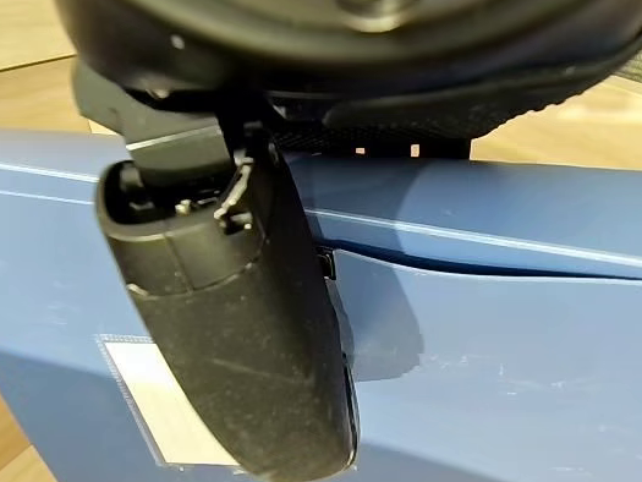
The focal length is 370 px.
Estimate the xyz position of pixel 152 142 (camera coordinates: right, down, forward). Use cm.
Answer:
(-2.7, -1.6, 6.0)

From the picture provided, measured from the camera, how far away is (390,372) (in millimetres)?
104

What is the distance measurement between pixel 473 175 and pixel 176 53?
0.072 metres

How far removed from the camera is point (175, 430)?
136 mm

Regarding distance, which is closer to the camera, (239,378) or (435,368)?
(239,378)

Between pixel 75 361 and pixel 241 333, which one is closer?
pixel 241 333

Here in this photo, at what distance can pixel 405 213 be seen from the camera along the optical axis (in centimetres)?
8.4

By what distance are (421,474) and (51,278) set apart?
5.35 inches

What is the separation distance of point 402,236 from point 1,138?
11.5 cm

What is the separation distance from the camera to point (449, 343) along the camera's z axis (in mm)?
95

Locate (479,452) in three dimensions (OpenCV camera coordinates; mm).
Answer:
(52, 69, 116)

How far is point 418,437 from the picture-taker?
4.62 inches

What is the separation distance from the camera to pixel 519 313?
3.39 inches

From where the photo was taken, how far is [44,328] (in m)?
0.122

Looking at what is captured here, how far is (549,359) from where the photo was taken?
93mm

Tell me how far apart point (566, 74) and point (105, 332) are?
13.4 cm
